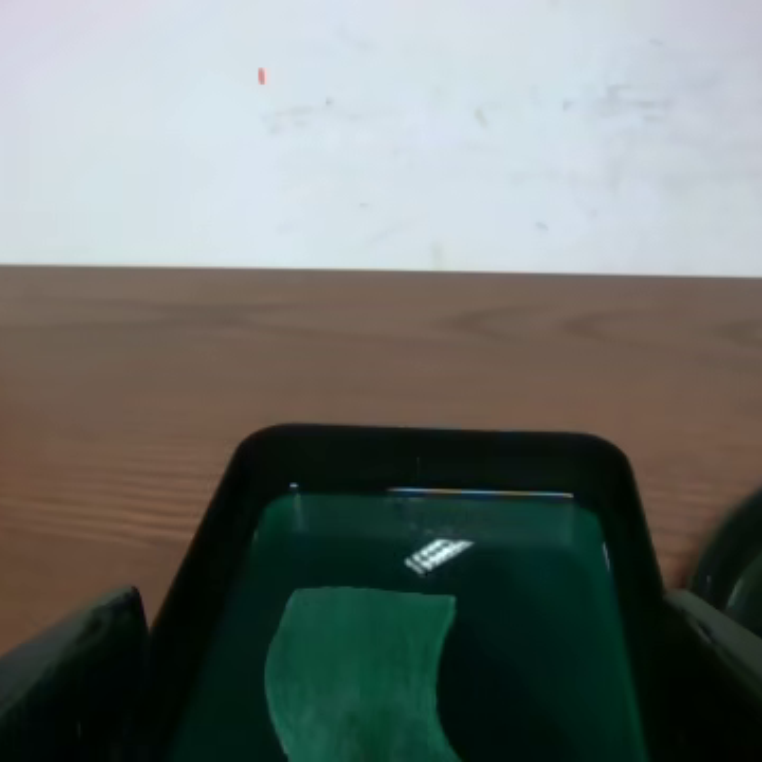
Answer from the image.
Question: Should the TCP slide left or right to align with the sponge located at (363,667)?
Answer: left

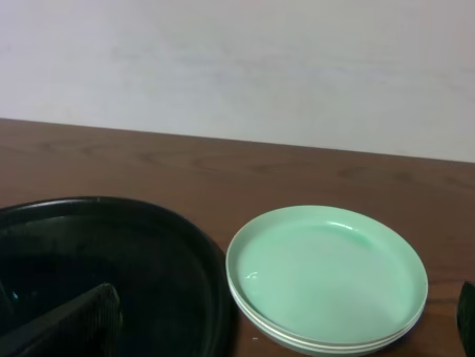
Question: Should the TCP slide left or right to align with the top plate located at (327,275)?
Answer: right

